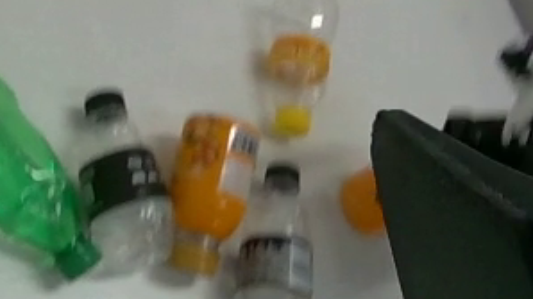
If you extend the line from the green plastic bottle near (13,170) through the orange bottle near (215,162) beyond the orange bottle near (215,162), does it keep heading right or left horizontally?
right
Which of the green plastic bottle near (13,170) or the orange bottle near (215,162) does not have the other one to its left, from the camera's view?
the green plastic bottle
